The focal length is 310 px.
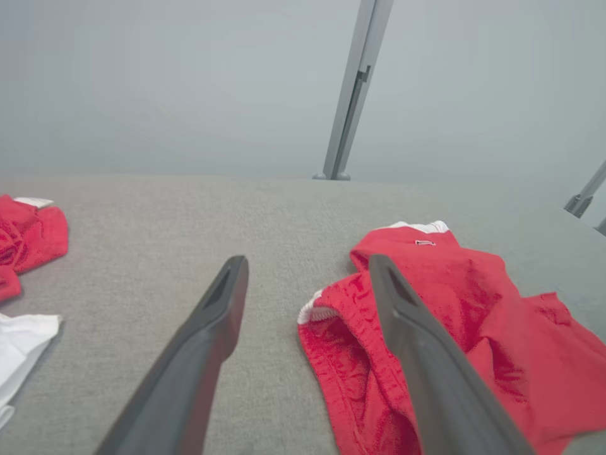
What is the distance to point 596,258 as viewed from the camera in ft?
1.457

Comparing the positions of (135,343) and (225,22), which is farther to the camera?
(225,22)

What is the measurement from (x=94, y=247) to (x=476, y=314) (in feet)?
1.117

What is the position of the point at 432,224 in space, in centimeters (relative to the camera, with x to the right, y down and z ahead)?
(17.3, -0.5, 40.8)

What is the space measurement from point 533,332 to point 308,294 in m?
0.217

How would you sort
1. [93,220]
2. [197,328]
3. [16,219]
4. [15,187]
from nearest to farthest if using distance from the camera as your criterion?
[197,328]
[16,219]
[93,220]
[15,187]

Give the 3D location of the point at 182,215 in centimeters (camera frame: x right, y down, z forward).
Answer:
(-13.5, -1.4, 35.4)

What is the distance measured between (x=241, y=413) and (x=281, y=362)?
0.044 metres

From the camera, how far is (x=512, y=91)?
0.793m

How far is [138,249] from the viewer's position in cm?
29.7

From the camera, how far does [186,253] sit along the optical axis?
303 mm

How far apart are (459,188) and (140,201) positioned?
529 millimetres

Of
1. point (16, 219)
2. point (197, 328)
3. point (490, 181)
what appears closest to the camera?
point (197, 328)

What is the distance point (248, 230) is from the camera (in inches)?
13.64

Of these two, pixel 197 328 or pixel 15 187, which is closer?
pixel 197 328

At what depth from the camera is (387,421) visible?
0.195 m

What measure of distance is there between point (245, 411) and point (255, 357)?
0.038 metres

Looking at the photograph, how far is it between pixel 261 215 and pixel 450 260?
0.214m

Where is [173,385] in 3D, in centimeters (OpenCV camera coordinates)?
(-2.6, 3.2, 6.2)

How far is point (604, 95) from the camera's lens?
2.785ft

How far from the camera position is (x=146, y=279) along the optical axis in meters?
0.270

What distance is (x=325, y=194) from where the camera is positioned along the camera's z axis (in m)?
0.457

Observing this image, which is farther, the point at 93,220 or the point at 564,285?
the point at 564,285
